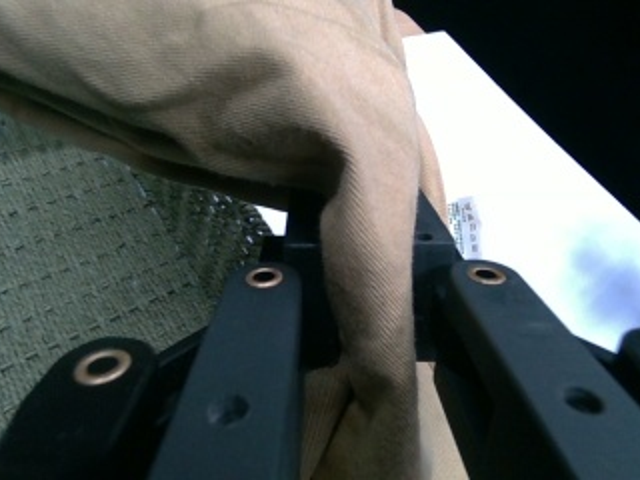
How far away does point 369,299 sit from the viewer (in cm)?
8.0

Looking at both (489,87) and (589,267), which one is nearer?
(589,267)

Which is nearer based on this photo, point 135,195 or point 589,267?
point 135,195

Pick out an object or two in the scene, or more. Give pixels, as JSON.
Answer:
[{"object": "tan cloth", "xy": [235, 91]}]

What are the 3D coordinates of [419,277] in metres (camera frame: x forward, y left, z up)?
(0.090, -0.021, -0.008)

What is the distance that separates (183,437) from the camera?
4.9cm

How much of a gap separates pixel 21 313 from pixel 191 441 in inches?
10.76

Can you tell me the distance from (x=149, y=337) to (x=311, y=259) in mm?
226

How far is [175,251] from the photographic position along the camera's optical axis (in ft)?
1.050

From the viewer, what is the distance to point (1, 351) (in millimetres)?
250

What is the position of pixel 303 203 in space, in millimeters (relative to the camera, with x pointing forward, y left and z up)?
(109, 4, 9)

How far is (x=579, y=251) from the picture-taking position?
49.8 centimetres

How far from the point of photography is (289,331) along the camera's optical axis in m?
0.067

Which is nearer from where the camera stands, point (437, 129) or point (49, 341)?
point (49, 341)

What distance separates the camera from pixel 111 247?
1.002ft

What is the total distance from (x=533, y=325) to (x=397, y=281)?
2.5cm

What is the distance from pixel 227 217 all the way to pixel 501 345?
0.198 metres

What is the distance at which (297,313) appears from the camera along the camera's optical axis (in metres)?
0.072
